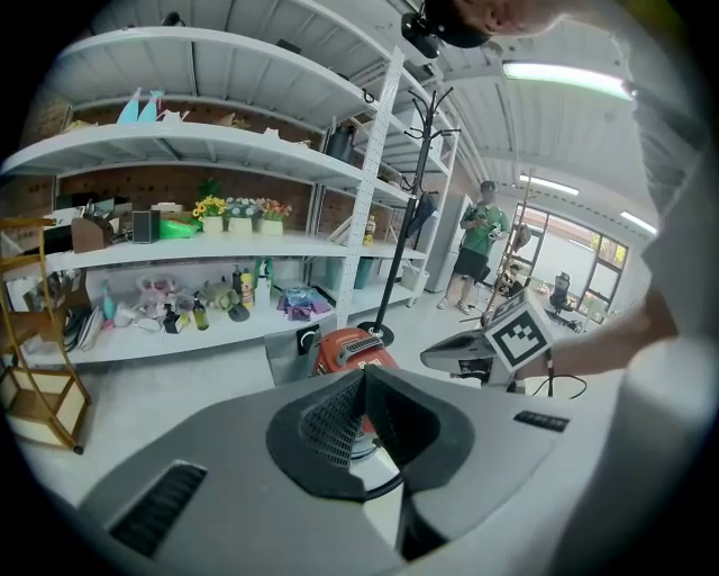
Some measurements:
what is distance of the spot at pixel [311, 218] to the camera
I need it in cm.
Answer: 129.3 cm from the camera.
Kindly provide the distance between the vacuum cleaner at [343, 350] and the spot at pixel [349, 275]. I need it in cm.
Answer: I'd say 68.2 cm.
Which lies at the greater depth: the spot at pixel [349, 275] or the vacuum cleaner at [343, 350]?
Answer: The farther one is the spot at pixel [349, 275].
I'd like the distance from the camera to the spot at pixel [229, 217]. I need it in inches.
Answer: Somewhere near 28.0 in.
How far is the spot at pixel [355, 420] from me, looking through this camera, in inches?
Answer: Depth: 3.7 in.
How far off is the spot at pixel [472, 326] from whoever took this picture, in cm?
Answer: 172.4 cm, roughly.
